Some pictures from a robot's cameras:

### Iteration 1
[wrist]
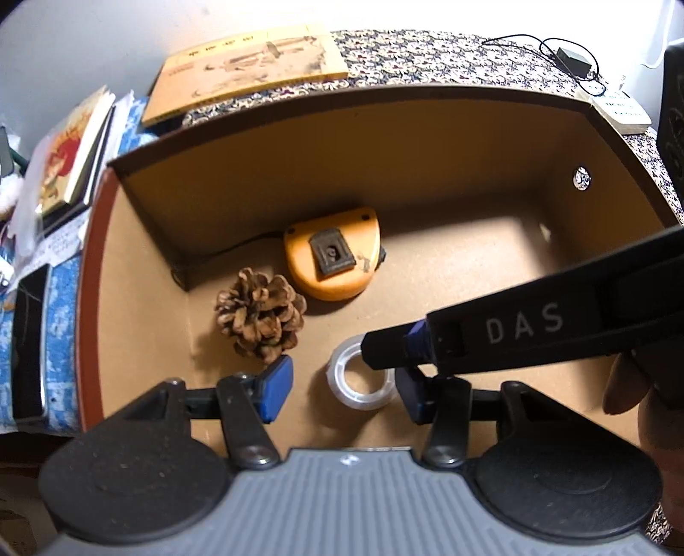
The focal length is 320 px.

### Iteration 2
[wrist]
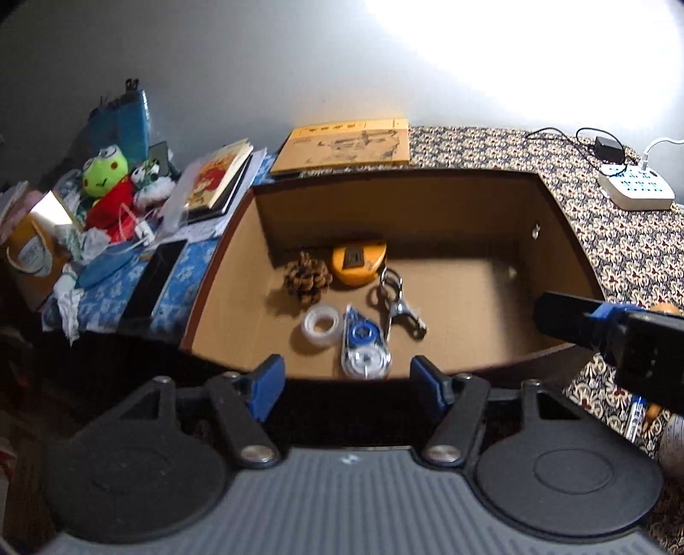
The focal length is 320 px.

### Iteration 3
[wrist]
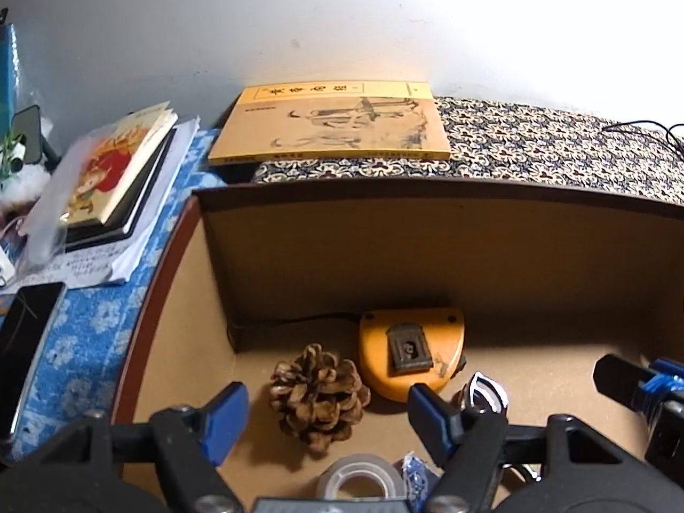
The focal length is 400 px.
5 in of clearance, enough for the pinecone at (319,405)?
Yes
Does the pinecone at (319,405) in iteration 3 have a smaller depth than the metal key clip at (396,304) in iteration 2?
Yes
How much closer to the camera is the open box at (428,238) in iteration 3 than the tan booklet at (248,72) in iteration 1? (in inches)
4.1 in
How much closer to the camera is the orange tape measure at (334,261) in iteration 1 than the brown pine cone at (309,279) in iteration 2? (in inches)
5.4 in
